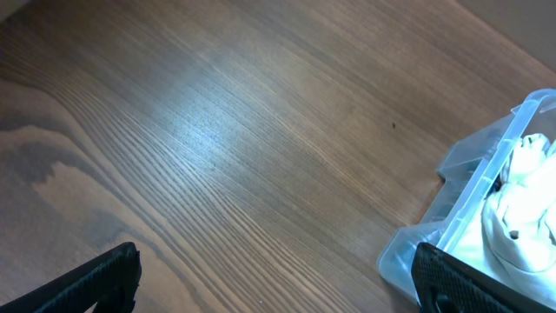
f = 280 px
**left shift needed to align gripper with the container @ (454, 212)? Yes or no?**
no

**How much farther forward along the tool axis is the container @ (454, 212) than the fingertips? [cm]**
~16.0 centimeters

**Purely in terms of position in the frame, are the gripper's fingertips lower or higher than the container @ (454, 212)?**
lower

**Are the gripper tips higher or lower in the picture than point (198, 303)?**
higher

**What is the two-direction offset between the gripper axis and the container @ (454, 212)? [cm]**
17.9 centimeters to the right, 10.3 centimeters down

